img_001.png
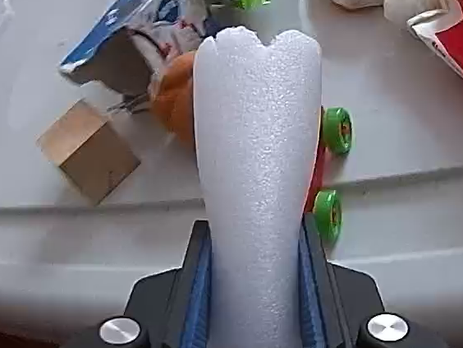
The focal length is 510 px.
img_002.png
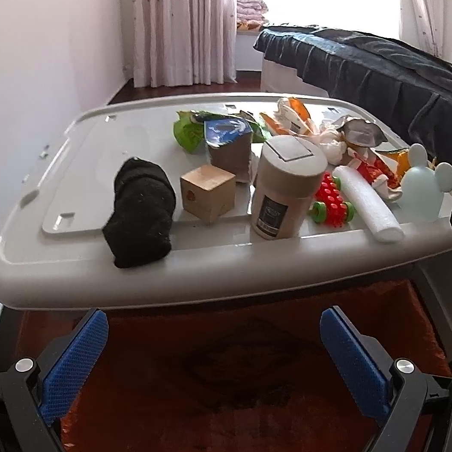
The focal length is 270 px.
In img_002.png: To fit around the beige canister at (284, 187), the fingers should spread 44 mm.
